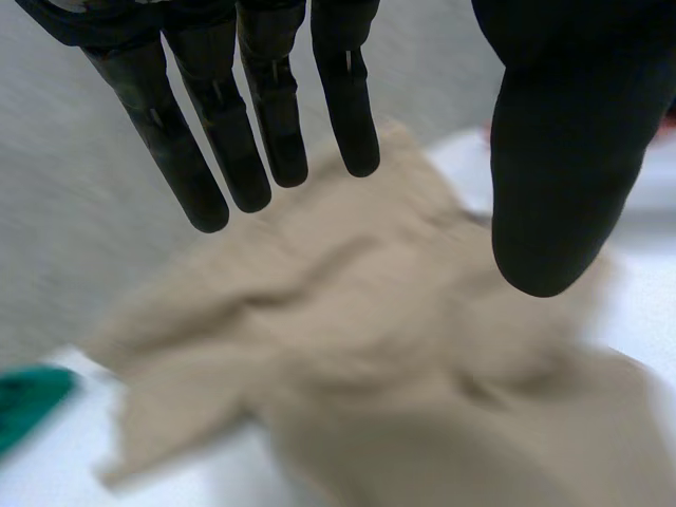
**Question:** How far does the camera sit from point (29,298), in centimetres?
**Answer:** Approx. 58 centimetres.

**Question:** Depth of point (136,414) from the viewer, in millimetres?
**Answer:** Approx. 363 millimetres.

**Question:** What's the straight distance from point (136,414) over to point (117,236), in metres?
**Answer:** Approx. 0.35 metres.

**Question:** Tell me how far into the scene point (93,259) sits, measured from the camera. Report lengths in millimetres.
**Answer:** Approx. 617 millimetres.

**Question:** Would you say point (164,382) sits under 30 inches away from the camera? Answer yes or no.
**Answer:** Yes.

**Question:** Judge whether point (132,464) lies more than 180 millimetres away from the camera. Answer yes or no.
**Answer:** Yes.

